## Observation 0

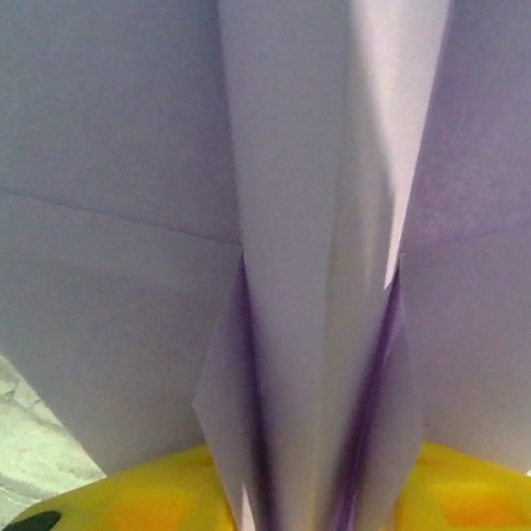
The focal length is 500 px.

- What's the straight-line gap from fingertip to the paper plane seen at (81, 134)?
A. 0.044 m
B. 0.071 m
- B
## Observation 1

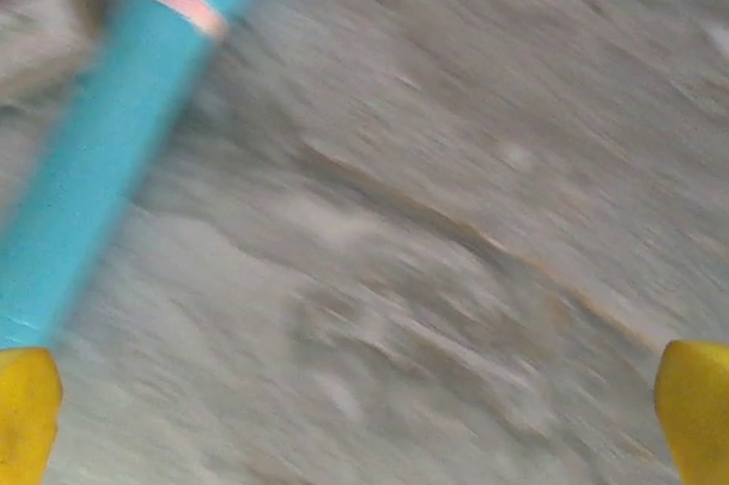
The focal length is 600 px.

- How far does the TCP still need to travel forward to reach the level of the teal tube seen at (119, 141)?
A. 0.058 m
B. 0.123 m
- B
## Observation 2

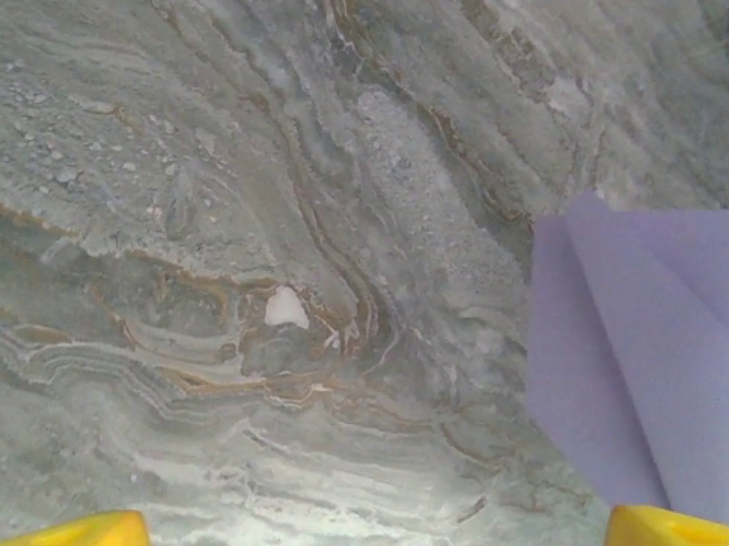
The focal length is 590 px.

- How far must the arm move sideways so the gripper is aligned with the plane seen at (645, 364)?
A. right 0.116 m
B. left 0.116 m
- A
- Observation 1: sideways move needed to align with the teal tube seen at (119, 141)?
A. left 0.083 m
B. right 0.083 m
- A
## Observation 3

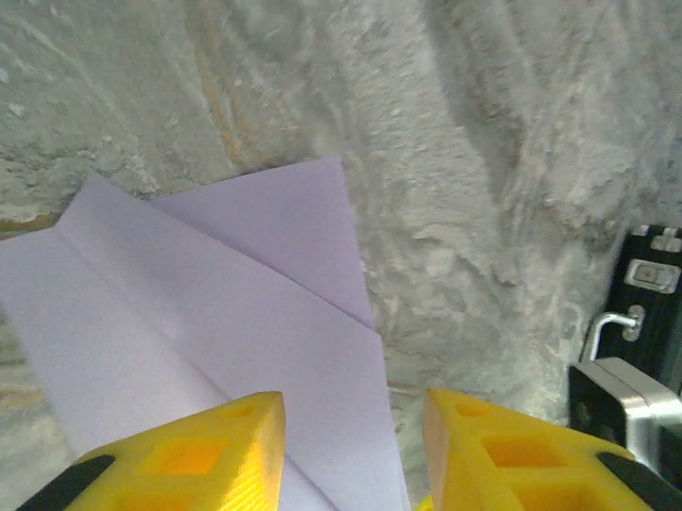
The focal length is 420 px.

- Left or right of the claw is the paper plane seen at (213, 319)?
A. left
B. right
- A
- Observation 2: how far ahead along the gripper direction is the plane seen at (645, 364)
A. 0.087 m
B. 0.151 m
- B
